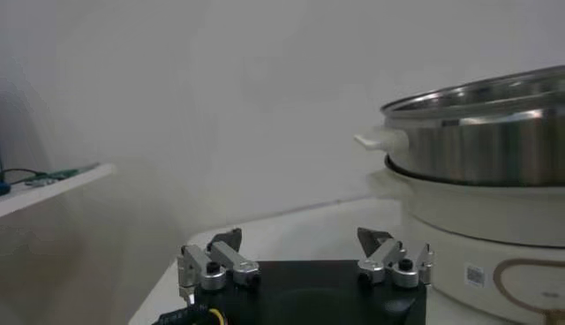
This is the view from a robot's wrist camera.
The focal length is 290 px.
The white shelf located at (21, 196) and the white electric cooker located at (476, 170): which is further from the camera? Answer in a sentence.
Out of the white shelf located at (21, 196) and the white electric cooker located at (476, 170), the one further from the camera is the white shelf.
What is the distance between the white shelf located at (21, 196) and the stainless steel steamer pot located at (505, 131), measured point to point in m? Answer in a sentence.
As the crow flies, the white shelf located at (21, 196) to the stainless steel steamer pot located at (505, 131) is 0.574 meters.
